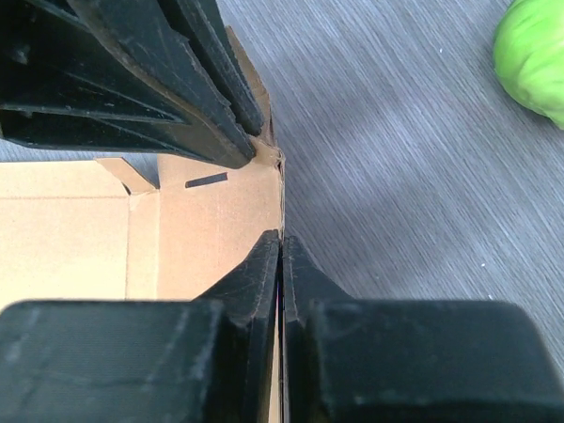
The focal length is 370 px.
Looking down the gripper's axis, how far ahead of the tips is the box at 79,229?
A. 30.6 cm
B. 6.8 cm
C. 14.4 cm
B

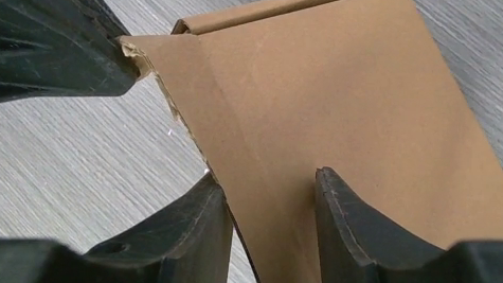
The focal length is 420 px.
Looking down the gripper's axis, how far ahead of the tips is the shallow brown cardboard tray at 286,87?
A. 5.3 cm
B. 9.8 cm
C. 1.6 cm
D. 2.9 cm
D

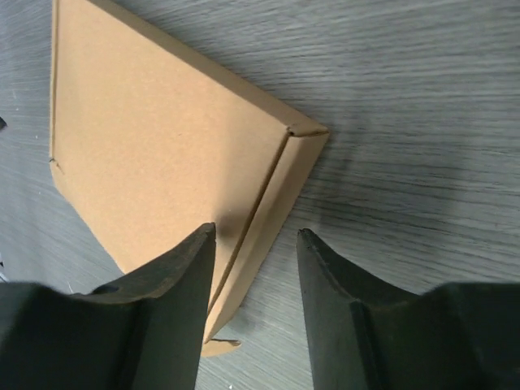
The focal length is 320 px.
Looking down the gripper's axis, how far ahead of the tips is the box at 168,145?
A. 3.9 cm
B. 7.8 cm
A

